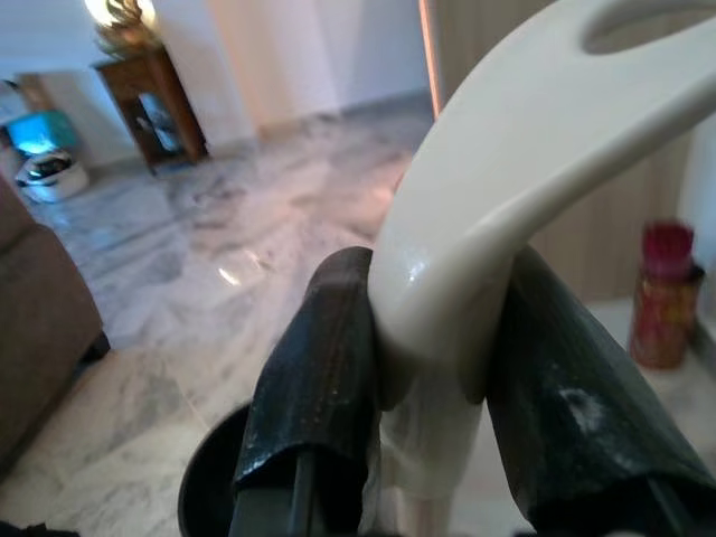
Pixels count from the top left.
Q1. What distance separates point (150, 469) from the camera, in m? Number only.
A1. 1.027

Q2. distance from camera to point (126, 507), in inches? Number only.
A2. 37.8

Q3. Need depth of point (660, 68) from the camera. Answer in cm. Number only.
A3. 7.4

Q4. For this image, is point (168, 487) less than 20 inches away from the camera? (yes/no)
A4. no

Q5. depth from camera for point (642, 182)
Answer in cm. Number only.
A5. 91.1

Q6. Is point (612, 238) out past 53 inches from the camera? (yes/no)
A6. no

